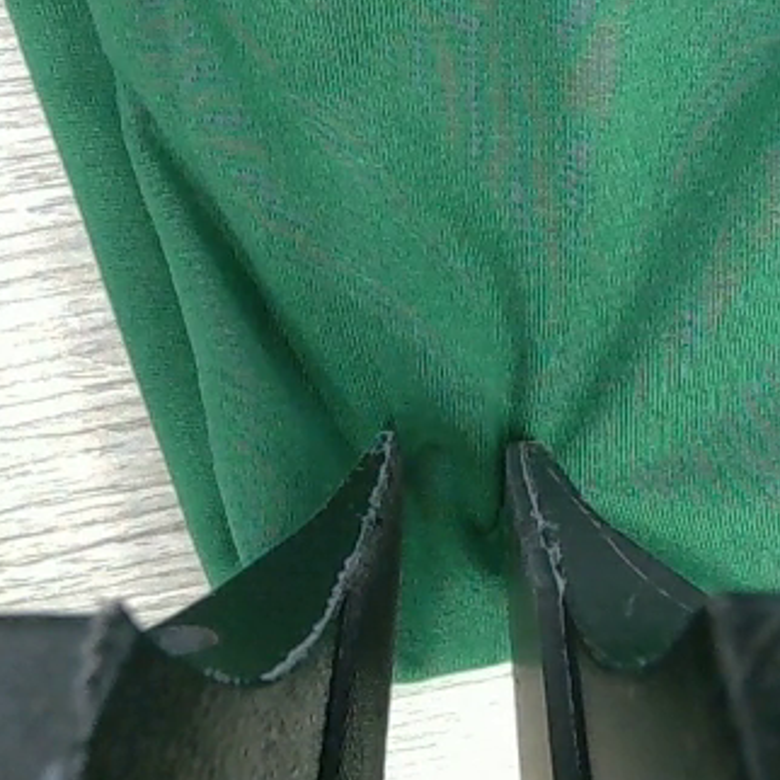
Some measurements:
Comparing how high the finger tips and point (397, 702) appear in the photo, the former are higher.
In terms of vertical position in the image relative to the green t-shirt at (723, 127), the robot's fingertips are further down.
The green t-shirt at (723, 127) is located 6.5 cm from the end effector's fingertips.
